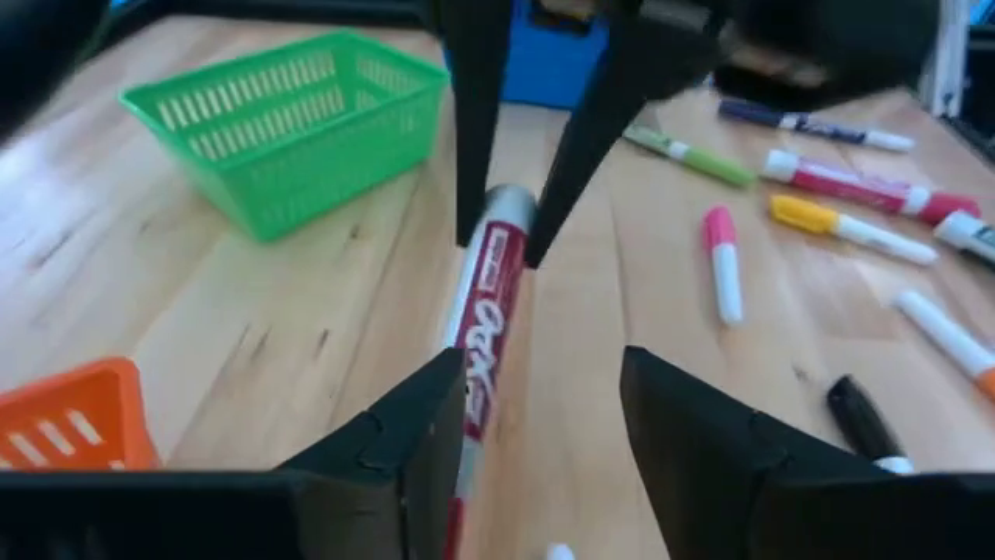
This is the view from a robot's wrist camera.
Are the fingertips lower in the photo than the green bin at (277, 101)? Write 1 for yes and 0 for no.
1.

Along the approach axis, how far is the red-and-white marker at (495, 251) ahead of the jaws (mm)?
Still 42 millimeters.

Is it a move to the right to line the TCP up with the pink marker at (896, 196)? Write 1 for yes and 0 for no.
1

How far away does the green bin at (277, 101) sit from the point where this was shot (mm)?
About 331 millimeters from the camera.

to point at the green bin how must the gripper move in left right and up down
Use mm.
The move is 159 millimeters to the left and 56 millimeters up.

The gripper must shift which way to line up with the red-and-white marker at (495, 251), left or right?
The red-and-white marker at (495, 251)? left.

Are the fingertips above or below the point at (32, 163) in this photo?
In the photo, the fingertips are below the point at (32, 163).

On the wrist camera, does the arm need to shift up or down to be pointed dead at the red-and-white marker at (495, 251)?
Shift up, then it points at the red-and-white marker at (495, 251).

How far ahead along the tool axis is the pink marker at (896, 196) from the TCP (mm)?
About 206 millimeters.

